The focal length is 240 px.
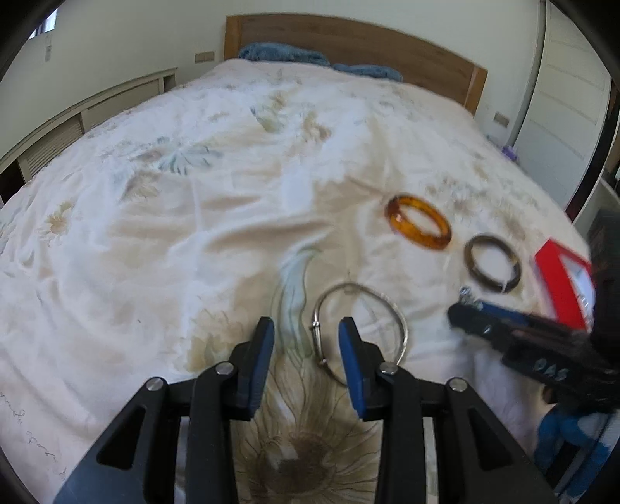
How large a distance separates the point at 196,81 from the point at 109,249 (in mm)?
1129

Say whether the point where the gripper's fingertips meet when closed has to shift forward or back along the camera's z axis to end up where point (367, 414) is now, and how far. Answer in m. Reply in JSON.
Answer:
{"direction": "back", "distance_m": 0.066}

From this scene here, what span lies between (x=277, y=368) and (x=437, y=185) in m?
0.302

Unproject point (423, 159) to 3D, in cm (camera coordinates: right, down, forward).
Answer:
(19.6, -16.9, 33.9)

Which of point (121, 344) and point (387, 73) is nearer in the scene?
point (121, 344)

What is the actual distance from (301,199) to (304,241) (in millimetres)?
36

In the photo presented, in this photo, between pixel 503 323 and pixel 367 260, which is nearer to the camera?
pixel 503 323

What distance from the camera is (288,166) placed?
24.6cm

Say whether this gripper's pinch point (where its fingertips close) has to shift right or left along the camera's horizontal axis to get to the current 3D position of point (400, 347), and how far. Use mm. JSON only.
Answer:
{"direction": "right", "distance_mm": 63}

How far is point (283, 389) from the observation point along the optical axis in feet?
0.360

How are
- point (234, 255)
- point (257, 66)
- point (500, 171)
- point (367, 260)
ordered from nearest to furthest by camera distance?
point (234, 255), point (367, 260), point (500, 171), point (257, 66)

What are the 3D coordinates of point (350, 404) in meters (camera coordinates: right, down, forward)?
(0.025, 0.083, 0.119)

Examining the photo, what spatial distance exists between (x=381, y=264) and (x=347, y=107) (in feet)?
1.683

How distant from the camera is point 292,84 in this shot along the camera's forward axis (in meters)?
0.706

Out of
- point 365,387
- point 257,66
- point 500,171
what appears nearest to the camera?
point 365,387

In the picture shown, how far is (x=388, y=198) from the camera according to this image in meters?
0.231

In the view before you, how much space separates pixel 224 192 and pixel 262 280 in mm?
97

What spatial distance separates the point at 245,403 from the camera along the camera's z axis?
0.216 ft

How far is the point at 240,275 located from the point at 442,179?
0.312 metres

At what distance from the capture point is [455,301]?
0.166m

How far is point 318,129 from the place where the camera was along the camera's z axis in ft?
1.154

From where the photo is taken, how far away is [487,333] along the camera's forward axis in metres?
0.111

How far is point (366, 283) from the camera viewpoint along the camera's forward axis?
0.167 meters

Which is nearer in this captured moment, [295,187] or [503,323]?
[503,323]

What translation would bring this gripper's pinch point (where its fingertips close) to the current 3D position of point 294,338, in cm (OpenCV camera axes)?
(-0.7, 0.9, -0.1)

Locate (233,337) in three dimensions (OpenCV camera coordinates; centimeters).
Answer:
(-3.6, 3.7, 10.7)

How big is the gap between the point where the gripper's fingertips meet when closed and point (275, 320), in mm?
17
